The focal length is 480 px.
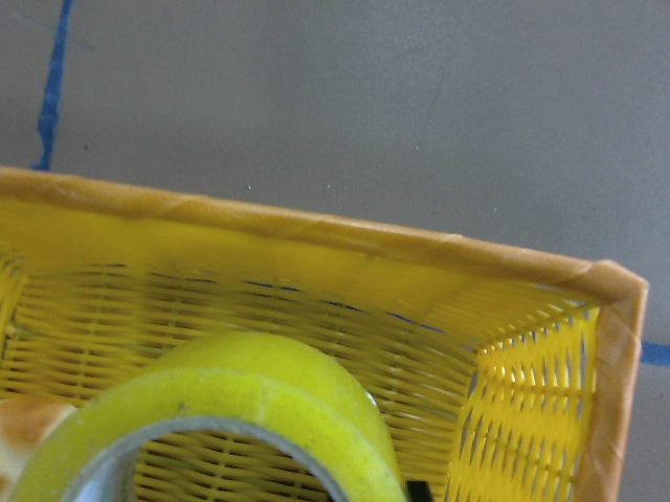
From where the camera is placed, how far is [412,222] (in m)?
0.230

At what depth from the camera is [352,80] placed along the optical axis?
234 millimetres

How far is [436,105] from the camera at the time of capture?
23.2cm

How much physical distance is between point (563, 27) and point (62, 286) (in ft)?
0.872

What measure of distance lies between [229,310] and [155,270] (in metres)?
0.038

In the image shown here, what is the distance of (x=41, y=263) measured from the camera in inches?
8.53

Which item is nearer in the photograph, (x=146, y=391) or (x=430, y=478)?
(x=146, y=391)

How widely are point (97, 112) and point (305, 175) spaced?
107 mm

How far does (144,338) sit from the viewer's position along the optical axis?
0.723 feet

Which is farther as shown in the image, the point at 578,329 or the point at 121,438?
the point at 578,329

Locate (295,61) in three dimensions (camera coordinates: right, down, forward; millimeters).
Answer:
(-20, -92, 235)

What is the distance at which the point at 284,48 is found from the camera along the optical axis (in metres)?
0.236

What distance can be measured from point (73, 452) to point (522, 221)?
0.198 metres

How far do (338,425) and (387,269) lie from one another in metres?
0.080

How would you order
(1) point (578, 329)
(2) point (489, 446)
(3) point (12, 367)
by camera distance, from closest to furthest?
(1) point (578, 329)
(2) point (489, 446)
(3) point (12, 367)

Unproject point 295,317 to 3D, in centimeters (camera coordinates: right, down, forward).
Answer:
(-1.8, 3.1, 21.9)

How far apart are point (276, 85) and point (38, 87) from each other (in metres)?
0.119

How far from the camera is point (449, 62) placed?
9.15 inches

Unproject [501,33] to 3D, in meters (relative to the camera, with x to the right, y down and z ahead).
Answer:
(0.080, -0.104, 0.232)

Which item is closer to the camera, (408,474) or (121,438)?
(121,438)

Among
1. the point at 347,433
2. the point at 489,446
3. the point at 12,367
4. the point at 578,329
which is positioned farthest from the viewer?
the point at 12,367

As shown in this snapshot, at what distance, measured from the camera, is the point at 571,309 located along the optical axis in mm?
172

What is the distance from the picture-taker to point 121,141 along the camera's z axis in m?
0.237
